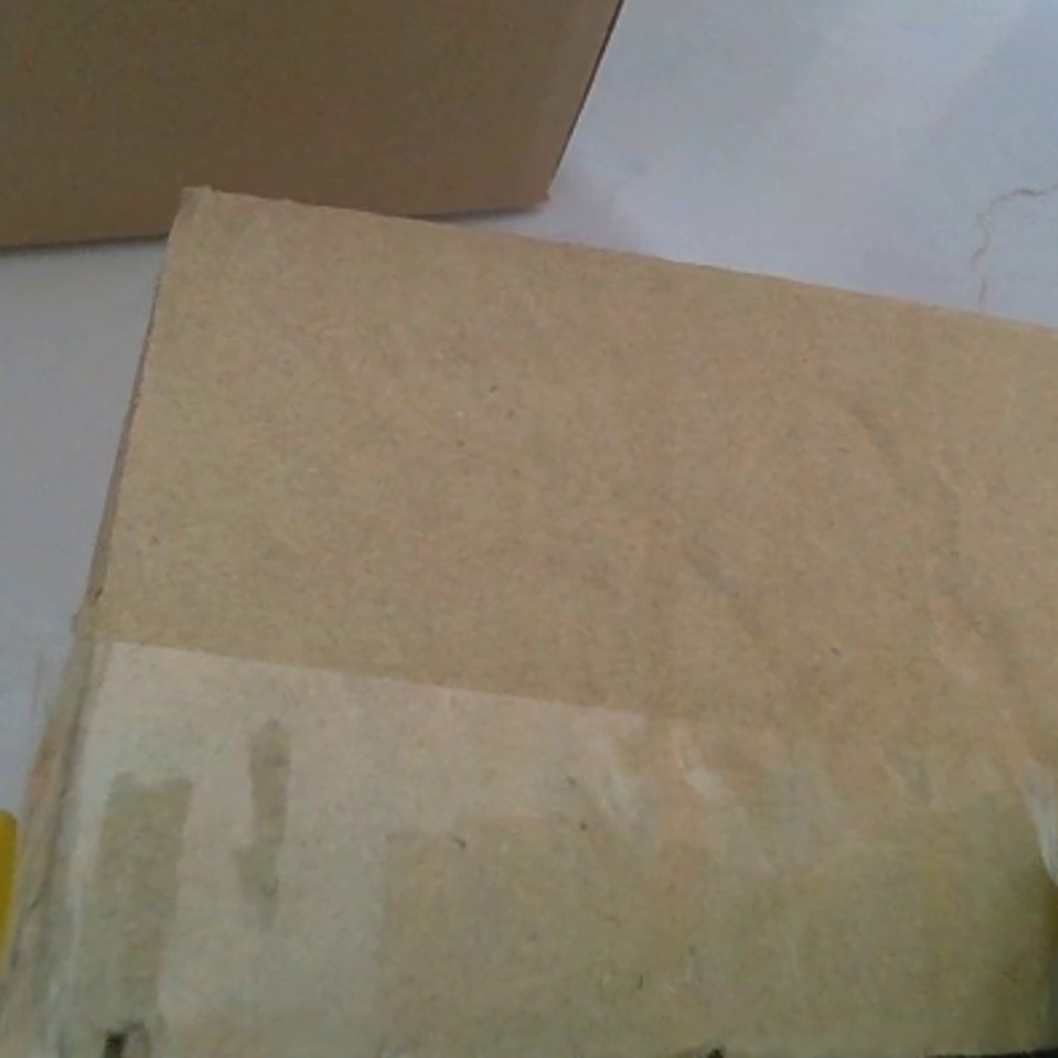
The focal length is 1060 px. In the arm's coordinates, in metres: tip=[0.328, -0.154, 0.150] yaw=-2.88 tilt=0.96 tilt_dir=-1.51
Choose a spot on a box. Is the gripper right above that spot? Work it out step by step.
Box: pixel (745, 582)
Going straight down, the gripper lands at: (549, 862)
Offset right in the picture ~ 0.018 m
Offset up in the picture ~ 0.025 m
Picture right, in the arm's axes = (cos(yaw), sin(yaw)) = (cos(-2.88), sin(-2.88)) = (-0.966, -0.259)
Picture up, in the arm's axes = (-sin(yaw), cos(yaw)) = (0.259, -0.966)
Move = offset right * picture right + offset up * picture up = 0.018 * (-0.966, -0.259) + 0.025 * (0.259, -0.966) = (-0.011, -0.029) m
Goal = tip + move = (0.328, -0.154) + (-0.011, -0.029) = (0.317, -0.183) m
Length of the move = sqrt((-0.011)**2 + (-0.029)**2) = 0.031 m
Lined up (within 0.02 m)? 0.031 >= 0.02, so no
